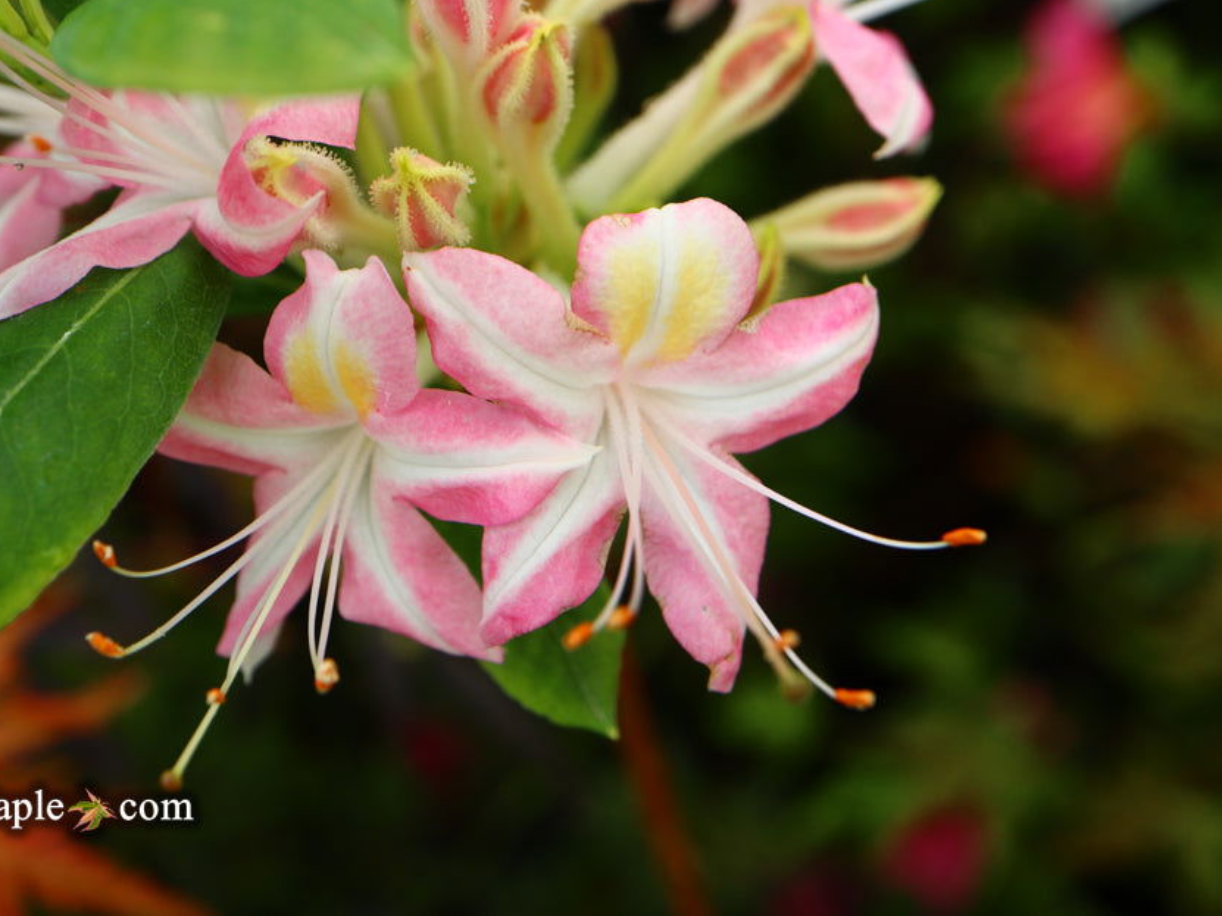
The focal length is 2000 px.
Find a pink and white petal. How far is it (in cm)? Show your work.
Position in the image: (705, 560)
Edge pixels: (690, 458), (719, 690)
Apparent span = √((719 - 690)² + (690 - 458)²) = 234 px
Real span ≈ 2.2 cm
Distance from the camera = focal length × real span / apparent span = 2000 × 2.2 / 234 = 18.8 cm
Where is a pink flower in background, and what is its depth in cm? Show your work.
Position in the image: (353, 477)
Edge pixels: (327, 688), (375, 260)
Apparent span = √((375 - 327)² + (688 - 260)²) = 431 px
Real span ≈ 3.9 cm
Distance from the camera = focal length × real span / apparent span = 2000 × 3.9 / 431 = 18.1 cm
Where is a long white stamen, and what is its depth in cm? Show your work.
Position in the image: (796, 505)
Edge pixels: (675, 440), (955, 546)
Apparent span = √((955 - 675)² + (546 - 440)²) = 299 px
Real span ≈ 2.7 cm
Distance from the camera = focal length × real span / apparent span = 2000 × 2.7 / 299 = 18.1 cm
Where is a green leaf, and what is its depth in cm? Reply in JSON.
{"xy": [12, 459], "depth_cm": 16.4}
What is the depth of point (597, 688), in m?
0.194
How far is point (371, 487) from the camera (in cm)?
18.6
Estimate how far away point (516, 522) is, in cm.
17.5
